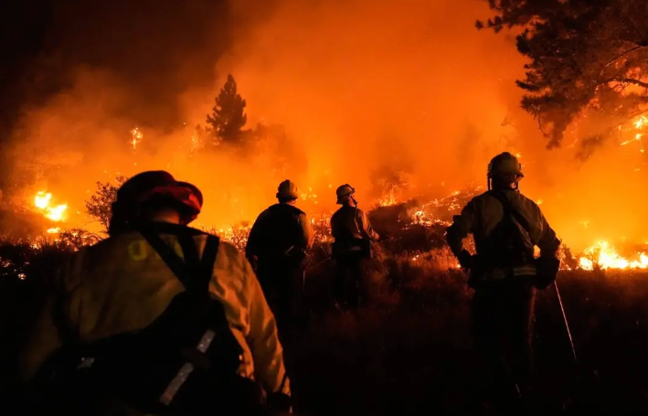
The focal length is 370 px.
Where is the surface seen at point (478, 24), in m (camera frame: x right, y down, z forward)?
(3.90, -4.64, 9.42)

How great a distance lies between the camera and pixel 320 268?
9.80m

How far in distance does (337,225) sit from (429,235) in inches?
271

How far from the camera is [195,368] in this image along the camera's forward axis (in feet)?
4.91

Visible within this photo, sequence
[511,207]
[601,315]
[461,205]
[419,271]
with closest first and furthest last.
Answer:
[511,207]
[601,315]
[419,271]
[461,205]

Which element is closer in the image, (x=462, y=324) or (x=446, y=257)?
(x=462, y=324)

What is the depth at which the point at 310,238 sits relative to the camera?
550cm

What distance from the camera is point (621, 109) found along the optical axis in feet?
33.7

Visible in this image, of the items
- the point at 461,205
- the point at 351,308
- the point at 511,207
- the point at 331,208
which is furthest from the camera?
the point at 331,208

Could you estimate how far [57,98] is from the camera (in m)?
54.0

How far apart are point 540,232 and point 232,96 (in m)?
49.2

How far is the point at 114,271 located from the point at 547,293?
6.75 meters

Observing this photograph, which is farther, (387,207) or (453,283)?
(387,207)

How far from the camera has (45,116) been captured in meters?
51.0

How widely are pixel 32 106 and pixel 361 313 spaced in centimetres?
6074

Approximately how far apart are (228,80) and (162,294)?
5228 centimetres

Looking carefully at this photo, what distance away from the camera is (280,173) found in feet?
168

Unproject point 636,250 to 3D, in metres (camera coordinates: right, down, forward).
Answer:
(11.74, 1.61, 14.01)

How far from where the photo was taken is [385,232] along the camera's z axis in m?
13.6

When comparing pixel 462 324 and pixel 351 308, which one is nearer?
pixel 462 324

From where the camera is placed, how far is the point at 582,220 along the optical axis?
69.4 feet

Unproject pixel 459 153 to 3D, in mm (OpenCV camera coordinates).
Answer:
(17327, -7025, 47781)

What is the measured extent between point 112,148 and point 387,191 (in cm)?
3996
